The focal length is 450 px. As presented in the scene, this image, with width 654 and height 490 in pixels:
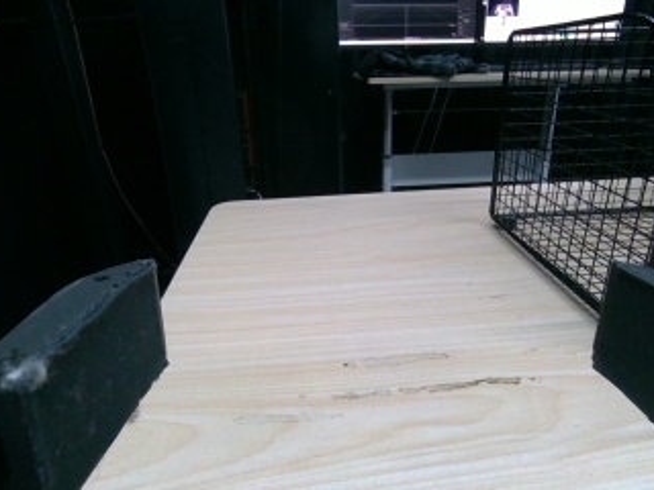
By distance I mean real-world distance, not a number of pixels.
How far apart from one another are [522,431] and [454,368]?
0.048 meters

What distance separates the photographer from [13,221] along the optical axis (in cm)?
106.7

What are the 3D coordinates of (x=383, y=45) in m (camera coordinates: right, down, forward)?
(0.229, -0.809, 1.791)

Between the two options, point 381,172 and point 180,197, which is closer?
point 180,197

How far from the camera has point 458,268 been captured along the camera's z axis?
0.341m

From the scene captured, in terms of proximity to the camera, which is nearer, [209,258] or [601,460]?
[601,460]

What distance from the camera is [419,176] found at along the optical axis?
2083 millimetres

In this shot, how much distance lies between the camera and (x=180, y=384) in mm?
230

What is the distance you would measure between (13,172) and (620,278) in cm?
128.7

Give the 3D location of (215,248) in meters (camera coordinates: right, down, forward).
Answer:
(-0.099, 0.003, 0.397)

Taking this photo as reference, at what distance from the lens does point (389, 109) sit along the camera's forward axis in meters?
1.835

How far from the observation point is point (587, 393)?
210 mm

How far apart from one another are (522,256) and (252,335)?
0.225 m

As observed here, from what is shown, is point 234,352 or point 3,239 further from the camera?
point 3,239

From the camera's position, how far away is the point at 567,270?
1.064 feet

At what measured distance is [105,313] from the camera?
2.73 inches

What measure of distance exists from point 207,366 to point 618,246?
0.336 meters

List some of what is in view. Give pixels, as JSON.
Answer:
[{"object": "basket", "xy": [612, 162]}]
